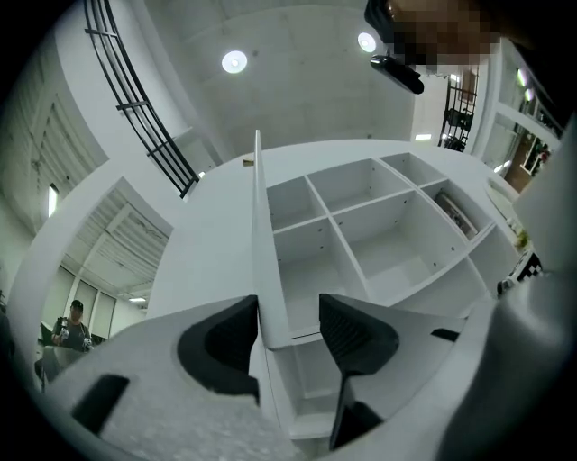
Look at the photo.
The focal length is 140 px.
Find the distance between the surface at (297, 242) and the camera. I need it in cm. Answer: 54.0
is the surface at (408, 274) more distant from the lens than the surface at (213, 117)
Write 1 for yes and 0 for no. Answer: 0
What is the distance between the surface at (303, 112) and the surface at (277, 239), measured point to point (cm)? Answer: 474.1
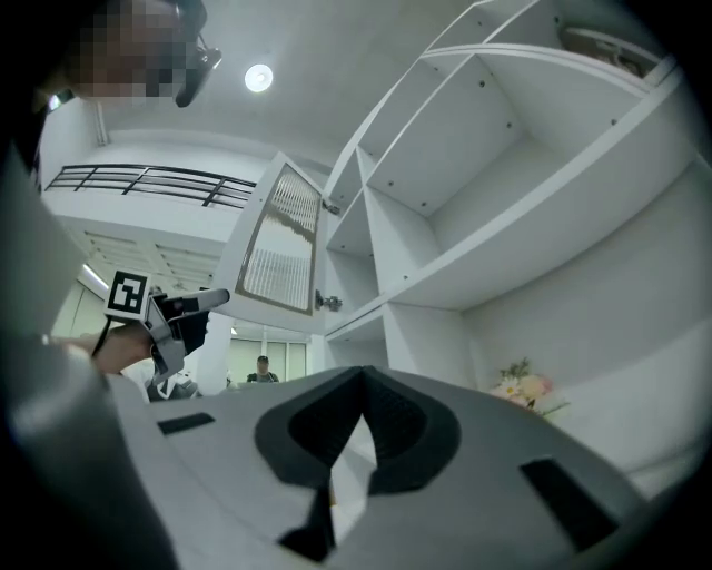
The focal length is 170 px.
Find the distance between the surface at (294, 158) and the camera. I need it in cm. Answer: 302.4
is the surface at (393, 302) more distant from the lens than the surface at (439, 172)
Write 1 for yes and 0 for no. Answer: 0
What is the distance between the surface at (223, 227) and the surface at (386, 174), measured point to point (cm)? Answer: 199.8
